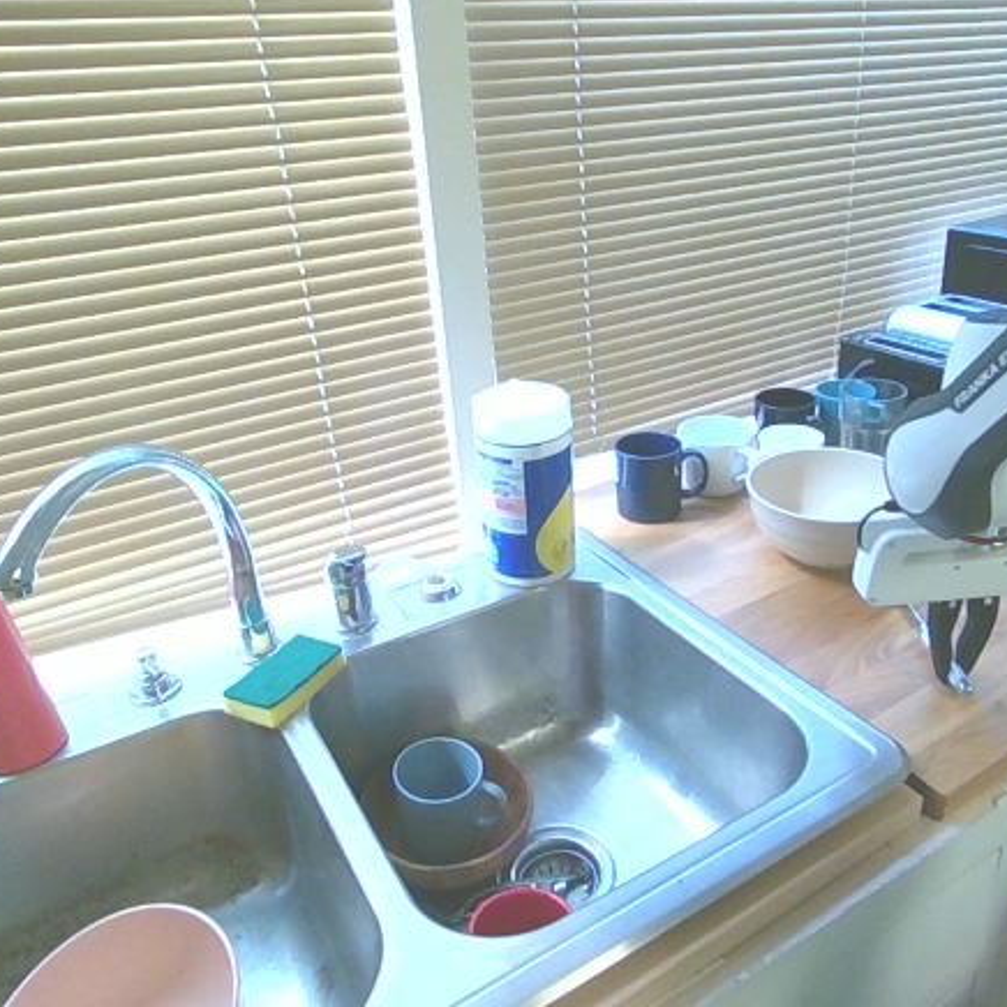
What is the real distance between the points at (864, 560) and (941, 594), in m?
0.077
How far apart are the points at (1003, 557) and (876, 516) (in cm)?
11.6
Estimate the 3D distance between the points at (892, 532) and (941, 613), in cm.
10.5
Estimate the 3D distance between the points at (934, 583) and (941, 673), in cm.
10.7
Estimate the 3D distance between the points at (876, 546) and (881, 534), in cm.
1.1
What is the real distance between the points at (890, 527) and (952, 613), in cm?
11.3
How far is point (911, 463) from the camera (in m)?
0.626
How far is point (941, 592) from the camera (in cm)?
78.9
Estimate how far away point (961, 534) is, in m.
0.623
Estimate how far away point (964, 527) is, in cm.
61.4
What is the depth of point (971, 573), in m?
0.783
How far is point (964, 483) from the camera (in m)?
0.593
